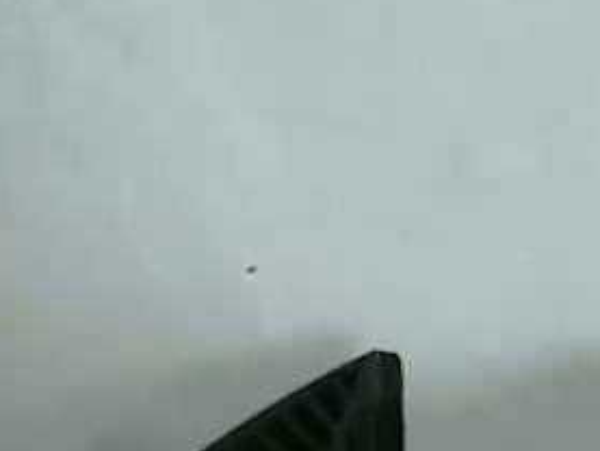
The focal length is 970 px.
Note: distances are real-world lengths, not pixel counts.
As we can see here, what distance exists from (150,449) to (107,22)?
0.057 meters

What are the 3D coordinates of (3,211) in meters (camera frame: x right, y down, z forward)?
(-0.039, -0.002, 0.137)

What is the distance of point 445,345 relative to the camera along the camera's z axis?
5.17 inches

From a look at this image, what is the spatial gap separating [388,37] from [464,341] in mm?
42

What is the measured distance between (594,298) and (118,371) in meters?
0.065

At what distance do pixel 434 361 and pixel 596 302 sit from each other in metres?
0.024

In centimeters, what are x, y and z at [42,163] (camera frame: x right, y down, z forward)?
(-3.3, -0.8, 13.6)

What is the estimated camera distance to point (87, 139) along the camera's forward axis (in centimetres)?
13.6

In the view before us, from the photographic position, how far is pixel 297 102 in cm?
13.2

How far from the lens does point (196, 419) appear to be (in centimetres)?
13.6

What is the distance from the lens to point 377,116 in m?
0.131

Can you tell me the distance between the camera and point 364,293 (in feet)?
0.434

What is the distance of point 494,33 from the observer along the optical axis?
0.129 metres

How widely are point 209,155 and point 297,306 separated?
23 millimetres

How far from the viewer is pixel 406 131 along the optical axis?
0.131 meters

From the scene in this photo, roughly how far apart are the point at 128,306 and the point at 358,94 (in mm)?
42

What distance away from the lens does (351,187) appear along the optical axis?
0.432 feet

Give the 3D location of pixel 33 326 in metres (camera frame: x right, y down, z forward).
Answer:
(-0.035, 0.014, 0.138)
